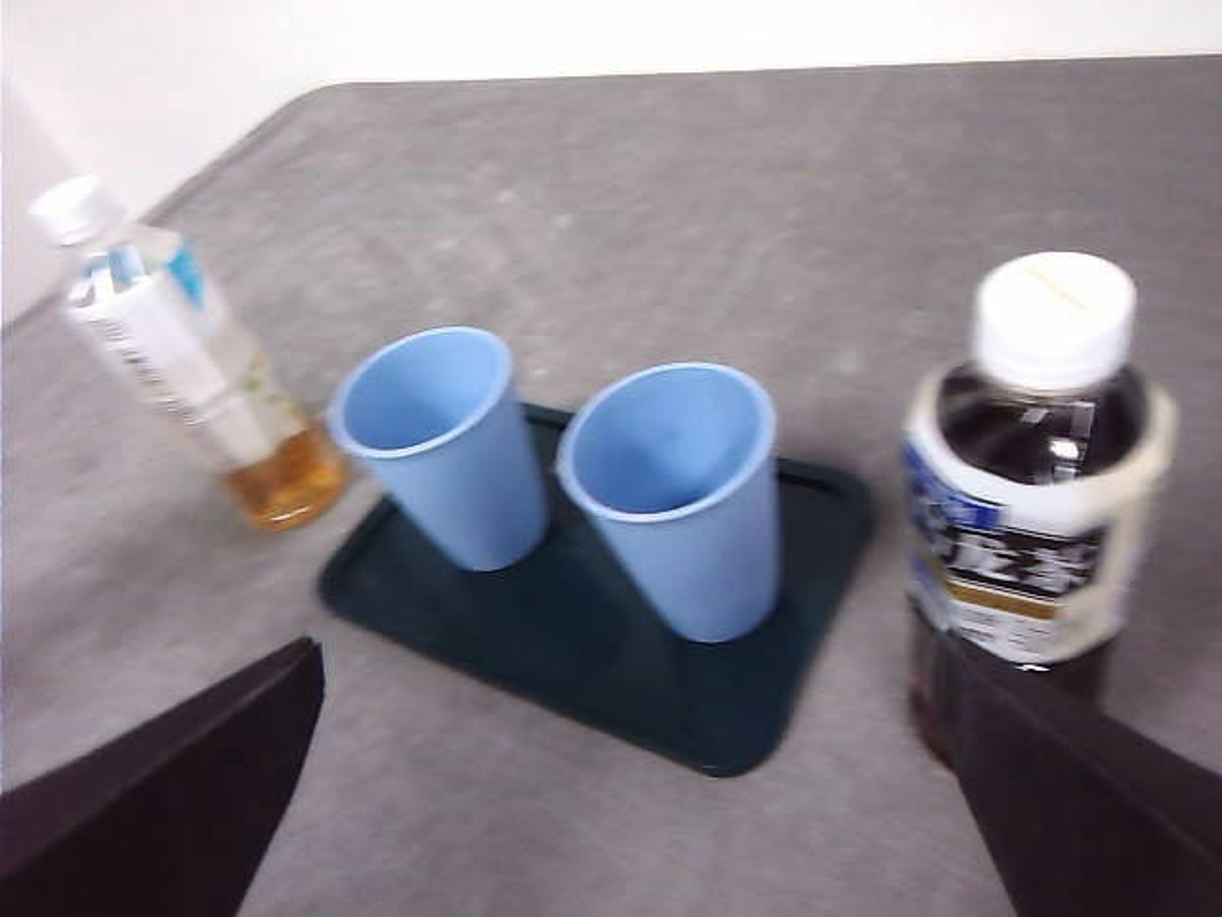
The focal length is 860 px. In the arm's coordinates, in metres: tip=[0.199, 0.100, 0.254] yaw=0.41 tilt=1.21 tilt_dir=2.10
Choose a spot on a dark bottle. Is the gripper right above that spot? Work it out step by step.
Dark bottle: at (1030, 507)
Spot straight below the gripper: below the picture
Offset right in the picture ≈ 0.078 m
Offset up in the picture ≈ 0.075 m
Picture right, in the arm's axes = (cos(yaw), sin(yaw)) = (cos(0.41), sin(0.41)) = (0.917, 0.399)
Picture up, in the arm's axes = (-sin(yaw), cos(yaw)) = (-0.399, 0.917)
Move = offset right · picture right + offset up · picture up = 0.078 · (0.917, 0.399) + 0.075 · (-0.399, 0.917) = (0.042, 0.100) m
New position = tip + move = (0.199, 0.100) + (0.042, 0.100) = (0.241, 0.200) m
Length of the move = √(0.042² + 0.100²) = 0.108 m
Lined up (within 0.02 m)? 0.108 ≥ 0.02, so no
